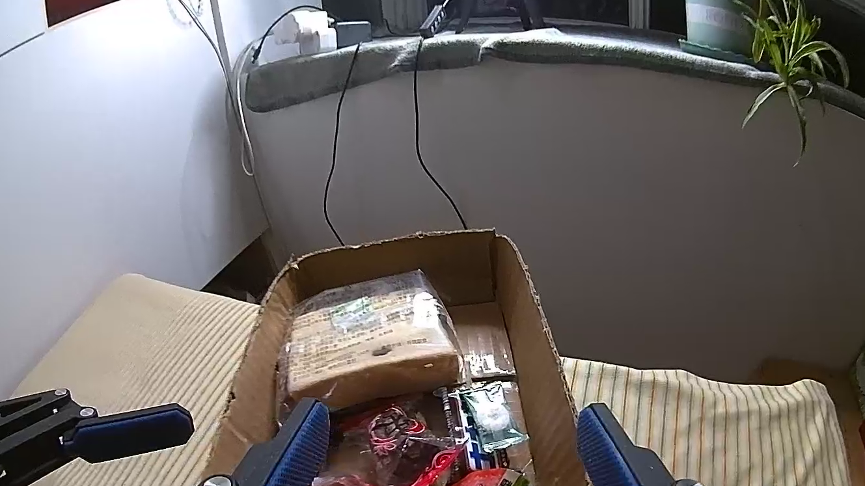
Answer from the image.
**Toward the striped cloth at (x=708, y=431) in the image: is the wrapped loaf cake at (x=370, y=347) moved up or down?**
down

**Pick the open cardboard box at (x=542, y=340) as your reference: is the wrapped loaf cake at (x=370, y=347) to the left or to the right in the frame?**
left

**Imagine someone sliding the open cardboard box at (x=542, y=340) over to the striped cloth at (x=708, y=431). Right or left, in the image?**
right

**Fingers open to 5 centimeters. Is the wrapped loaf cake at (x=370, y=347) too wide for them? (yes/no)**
yes

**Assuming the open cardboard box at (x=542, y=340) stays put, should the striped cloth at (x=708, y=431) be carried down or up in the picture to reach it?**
up

